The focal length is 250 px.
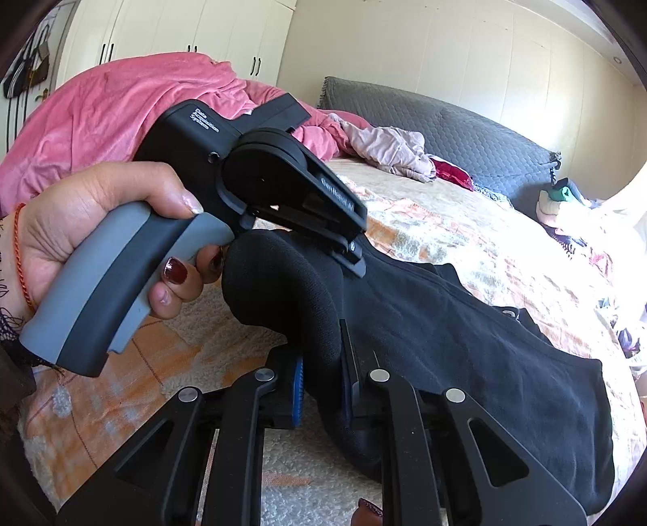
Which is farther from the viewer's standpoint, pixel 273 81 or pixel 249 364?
pixel 273 81

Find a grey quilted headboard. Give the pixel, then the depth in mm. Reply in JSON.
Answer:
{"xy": [465, 130], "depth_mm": 1500}

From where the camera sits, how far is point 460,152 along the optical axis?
155.9 centimetres

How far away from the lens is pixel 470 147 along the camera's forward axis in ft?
4.965

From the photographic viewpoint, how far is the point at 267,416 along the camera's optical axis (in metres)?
0.061

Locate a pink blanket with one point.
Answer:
[121,105]

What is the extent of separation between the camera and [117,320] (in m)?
0.073

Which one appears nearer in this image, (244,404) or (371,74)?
(244,404)

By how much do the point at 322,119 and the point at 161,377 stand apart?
40.72 inches

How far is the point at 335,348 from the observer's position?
0.089 meters

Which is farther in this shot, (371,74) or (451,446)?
(371,74)

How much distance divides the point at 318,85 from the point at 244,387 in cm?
273.7

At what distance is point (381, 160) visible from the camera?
0.994 metres

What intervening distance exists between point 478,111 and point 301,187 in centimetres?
232.7

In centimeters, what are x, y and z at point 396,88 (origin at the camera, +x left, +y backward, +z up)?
(-67.7, -175.4, 160.6)

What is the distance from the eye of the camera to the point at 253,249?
97 millimetres

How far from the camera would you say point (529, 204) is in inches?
54.54

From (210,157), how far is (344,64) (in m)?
2.622

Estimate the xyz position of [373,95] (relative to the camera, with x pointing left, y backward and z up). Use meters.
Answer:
(-0.451, -1.751, 1.467)
